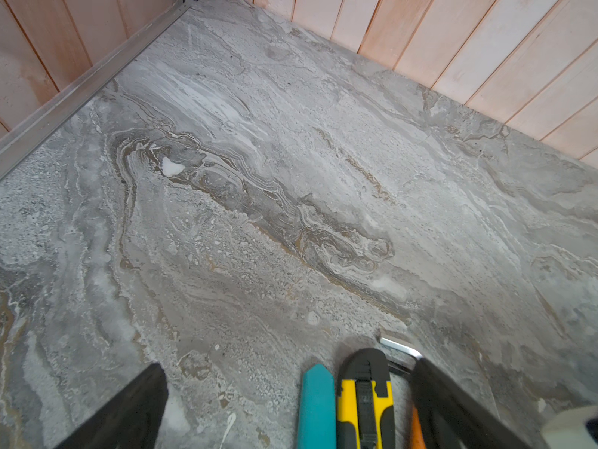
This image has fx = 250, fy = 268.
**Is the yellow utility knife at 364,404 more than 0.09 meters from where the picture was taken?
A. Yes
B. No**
A.

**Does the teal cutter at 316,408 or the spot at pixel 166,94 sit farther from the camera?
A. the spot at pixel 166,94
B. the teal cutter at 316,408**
A.

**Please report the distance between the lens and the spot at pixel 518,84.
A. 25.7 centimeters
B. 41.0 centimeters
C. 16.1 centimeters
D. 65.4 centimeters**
B.

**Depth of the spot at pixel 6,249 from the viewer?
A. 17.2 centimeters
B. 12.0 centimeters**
A.

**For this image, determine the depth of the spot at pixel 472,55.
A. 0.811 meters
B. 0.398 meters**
B.

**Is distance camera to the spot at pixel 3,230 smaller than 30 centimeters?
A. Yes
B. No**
A.

